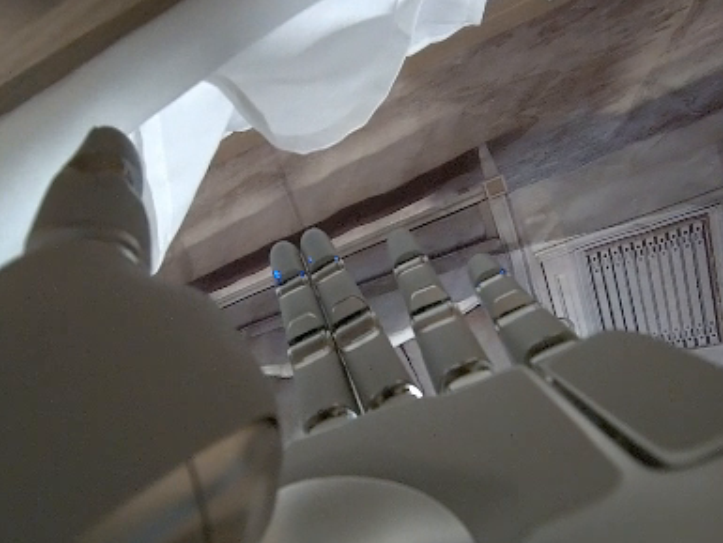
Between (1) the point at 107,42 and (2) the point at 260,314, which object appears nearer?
(1) the point at 107,42

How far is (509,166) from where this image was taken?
0.622 meters

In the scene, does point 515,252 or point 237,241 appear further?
point 237,241

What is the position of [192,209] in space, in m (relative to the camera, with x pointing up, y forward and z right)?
(0.105, 0.764, -0.318)

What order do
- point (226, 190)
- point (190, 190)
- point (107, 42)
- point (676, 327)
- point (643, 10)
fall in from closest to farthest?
1. point (107, 42)
2. point (190, 190)
3. point (643, 10)
4. point (676, 327)
5. point (226, 190)

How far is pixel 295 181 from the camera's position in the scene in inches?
27.93

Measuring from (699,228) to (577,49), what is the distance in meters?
0.268

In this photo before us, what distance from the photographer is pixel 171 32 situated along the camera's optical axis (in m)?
0.145

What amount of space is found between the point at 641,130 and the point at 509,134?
0.157 metres

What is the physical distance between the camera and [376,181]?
0.681m

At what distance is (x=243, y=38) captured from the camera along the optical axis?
0.151m

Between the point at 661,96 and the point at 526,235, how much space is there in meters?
0.216

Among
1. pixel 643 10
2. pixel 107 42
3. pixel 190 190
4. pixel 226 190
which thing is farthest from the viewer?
pixel 226 190

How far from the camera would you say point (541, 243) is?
24.93 inches

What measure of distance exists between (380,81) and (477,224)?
1.490ft

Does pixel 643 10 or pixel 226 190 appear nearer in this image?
pixel 643 10

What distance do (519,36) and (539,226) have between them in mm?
236

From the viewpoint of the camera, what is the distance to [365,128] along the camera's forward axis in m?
0.667

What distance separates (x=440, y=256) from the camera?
2.195ft

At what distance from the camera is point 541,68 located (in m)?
0.601

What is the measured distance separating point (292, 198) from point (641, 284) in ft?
1.771

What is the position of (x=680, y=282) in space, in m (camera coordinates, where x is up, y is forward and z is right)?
(-0.017, 0.614, 0.436)

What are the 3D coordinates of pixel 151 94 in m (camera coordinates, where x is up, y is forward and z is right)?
(0.061, 0.156, -0.080)
